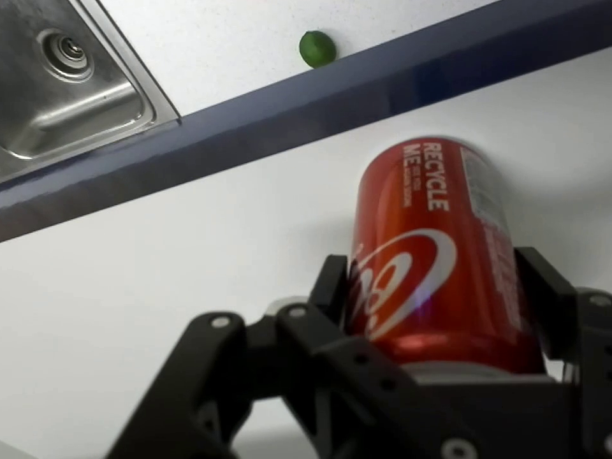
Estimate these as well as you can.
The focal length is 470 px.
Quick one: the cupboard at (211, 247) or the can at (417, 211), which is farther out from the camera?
cupboard
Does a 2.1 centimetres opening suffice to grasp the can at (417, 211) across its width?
No
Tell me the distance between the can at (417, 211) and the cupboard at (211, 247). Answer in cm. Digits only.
11.8
